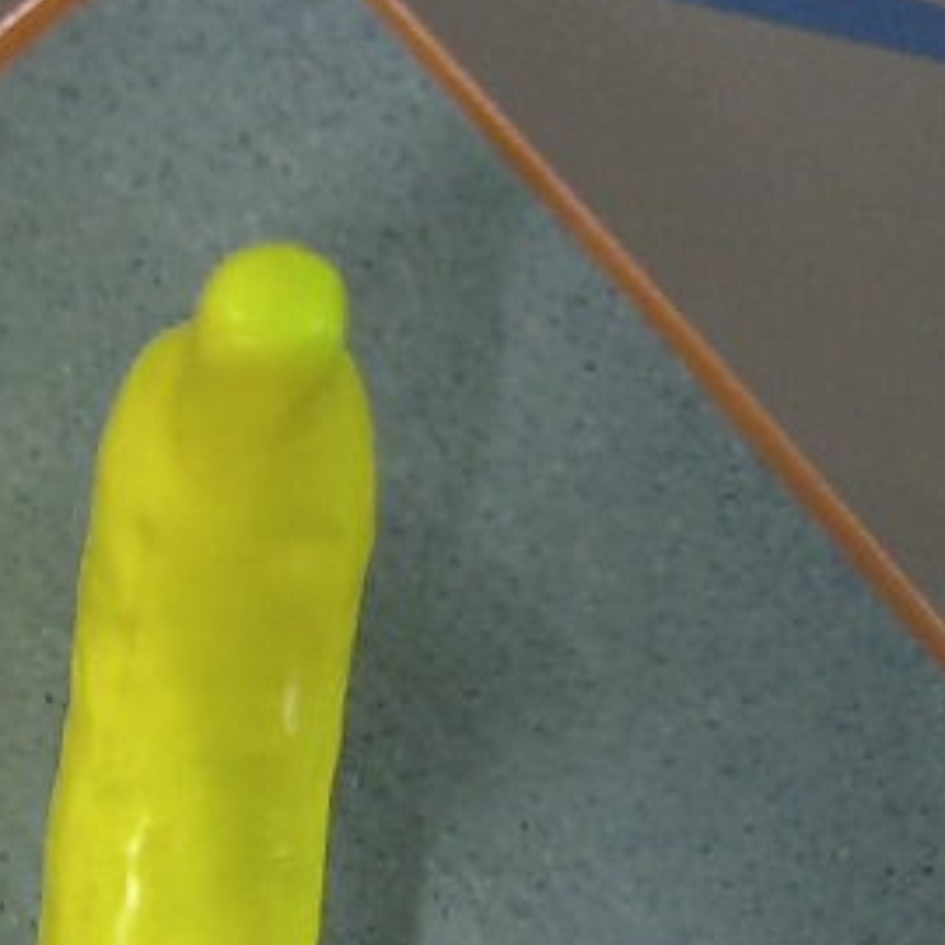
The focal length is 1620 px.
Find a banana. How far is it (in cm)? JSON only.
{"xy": [229, 544], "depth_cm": 18.3}
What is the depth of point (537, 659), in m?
0.227
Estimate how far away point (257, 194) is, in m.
0.207
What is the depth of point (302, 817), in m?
0.201
